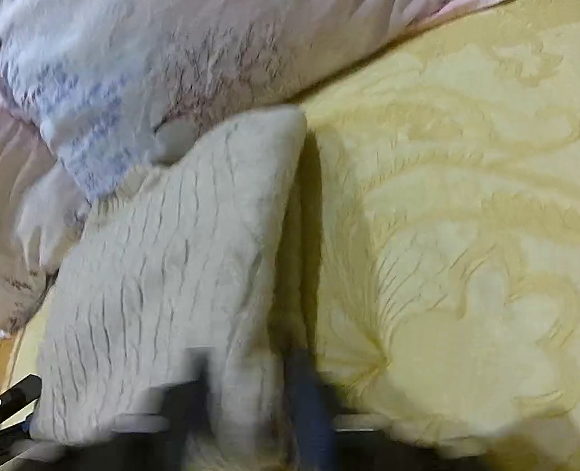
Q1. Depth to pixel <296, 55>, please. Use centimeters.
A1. The camera is 23.9 centimeters from pixel <296, 55>.

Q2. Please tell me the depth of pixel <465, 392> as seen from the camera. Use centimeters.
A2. The depth is 10.1 centimeters.

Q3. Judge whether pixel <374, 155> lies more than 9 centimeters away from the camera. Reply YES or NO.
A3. YES

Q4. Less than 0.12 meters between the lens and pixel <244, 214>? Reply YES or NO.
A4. NO

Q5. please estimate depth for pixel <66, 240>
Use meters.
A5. Depth: 0.386 meters.

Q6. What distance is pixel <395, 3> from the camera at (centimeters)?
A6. Close to 22.1 centimeters.

